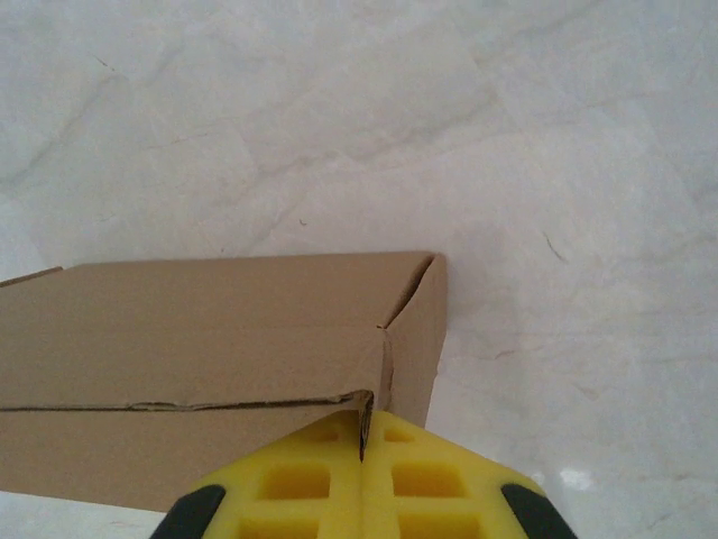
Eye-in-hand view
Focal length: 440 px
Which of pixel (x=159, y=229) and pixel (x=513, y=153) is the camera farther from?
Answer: Pixel (x=159, y=229)
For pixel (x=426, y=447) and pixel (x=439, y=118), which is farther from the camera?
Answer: Pixel (x=439, y=118)
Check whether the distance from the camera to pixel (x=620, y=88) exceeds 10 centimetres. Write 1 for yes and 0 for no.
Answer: 1
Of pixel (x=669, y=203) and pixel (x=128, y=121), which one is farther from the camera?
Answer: Pixel (x=128, y=121)
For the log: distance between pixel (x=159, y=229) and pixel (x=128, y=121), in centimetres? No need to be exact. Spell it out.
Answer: Eight centimetres
